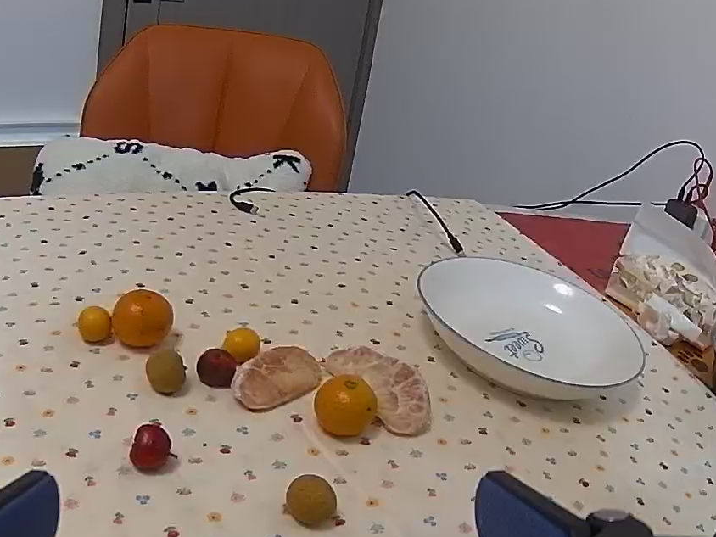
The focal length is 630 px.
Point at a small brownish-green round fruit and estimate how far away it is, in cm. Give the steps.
Pixel: (312, 504)
Endpoints: (298, 476), (321, 523)
Size in pixels = √((321 - 298)² + (523 - 476)²) = 52 px
True size ≈ 2.8 cm
Distance from the camera = focal length × true size / size in pixels = 630 × 2.8 / 52 = 33.9 cm
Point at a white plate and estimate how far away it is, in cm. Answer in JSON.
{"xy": [534, 332], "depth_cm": 54.1}
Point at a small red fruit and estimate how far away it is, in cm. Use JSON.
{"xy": [152, 447], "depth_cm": 33.6}
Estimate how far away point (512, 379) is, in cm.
43.1
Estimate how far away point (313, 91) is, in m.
1.08
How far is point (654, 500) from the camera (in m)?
0.37
